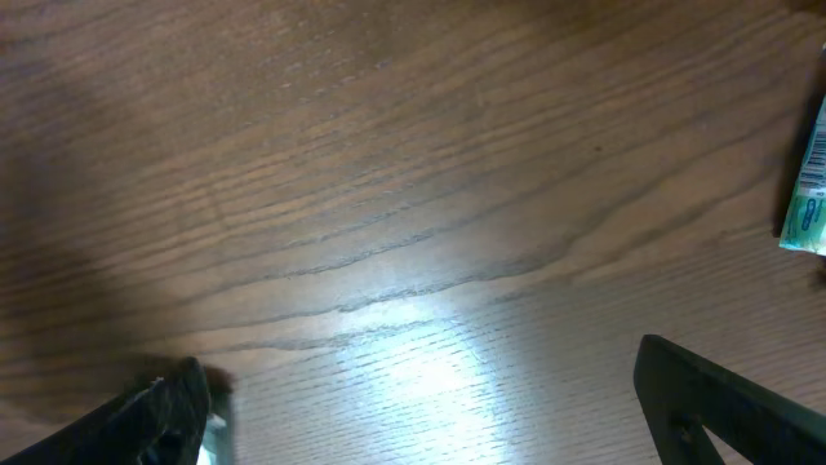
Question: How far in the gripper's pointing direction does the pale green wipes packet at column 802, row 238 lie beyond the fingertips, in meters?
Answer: 0.108

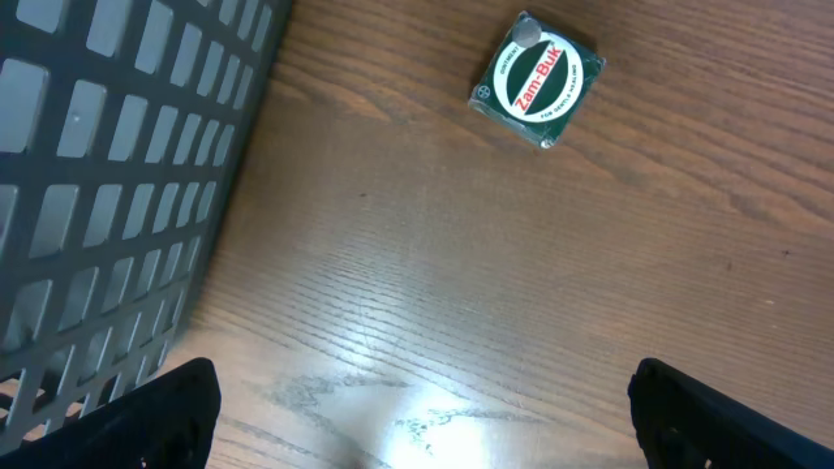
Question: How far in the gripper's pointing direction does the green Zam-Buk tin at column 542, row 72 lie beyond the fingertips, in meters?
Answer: 0.211

